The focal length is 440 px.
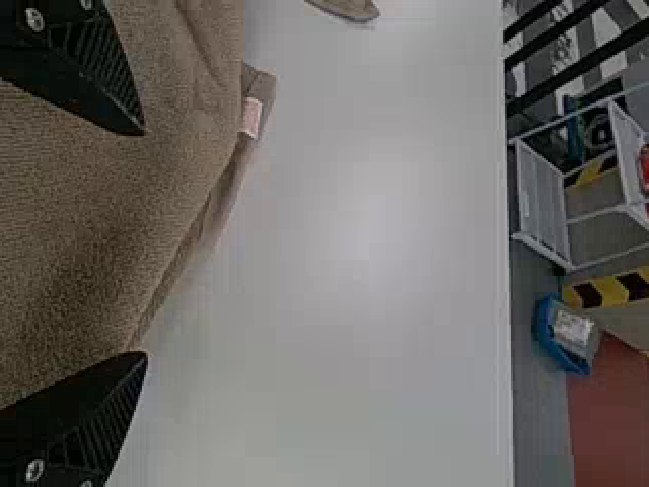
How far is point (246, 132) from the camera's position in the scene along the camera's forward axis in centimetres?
27.4

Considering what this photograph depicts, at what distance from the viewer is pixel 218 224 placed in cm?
25.4

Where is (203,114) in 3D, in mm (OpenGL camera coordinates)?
(-67, 71, -241)

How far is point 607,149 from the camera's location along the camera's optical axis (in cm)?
222.8

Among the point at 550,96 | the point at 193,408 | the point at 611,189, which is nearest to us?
the point at 193,408

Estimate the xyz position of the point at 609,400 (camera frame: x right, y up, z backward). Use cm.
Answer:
(132.7, -73.3, -205.6)

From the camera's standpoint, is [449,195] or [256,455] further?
[449,195]

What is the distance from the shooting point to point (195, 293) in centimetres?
24.2

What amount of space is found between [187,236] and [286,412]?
11.4 centimetres

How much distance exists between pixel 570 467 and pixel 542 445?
0.630ft

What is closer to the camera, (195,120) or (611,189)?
(195,120)

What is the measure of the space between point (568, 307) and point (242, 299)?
199.0cm

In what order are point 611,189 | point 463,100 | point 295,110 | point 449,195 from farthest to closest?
point 611,189 → point 463,100 → point 449,195 → point 295,110

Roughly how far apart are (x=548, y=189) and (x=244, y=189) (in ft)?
7.253

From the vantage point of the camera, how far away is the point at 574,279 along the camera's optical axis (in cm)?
203.3

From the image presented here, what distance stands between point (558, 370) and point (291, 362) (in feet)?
6.479

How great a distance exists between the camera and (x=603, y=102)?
73.87 inches

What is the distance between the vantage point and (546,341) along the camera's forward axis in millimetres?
1815

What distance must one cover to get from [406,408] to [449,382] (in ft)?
0.161

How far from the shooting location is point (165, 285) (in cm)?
22.9

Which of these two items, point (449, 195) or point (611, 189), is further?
point (611, 189)

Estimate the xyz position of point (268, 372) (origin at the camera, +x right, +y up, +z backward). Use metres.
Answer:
(-0.032, -0.074, -0.252)

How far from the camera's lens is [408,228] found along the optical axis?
1.180ft
